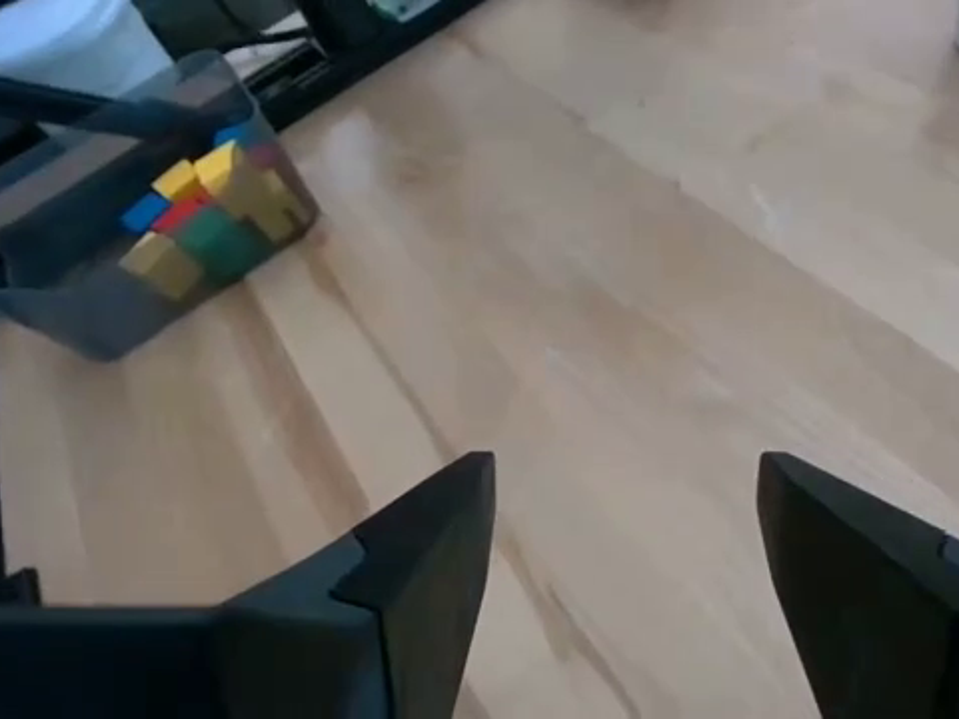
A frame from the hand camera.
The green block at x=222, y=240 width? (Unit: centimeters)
About 5 cm, judging by the image.
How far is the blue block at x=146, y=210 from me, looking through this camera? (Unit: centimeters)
44 cm from the camera.
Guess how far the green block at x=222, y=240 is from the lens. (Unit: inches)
About 16 in from the camera.
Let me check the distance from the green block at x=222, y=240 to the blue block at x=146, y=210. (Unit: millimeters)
They're about 80 mm apart.
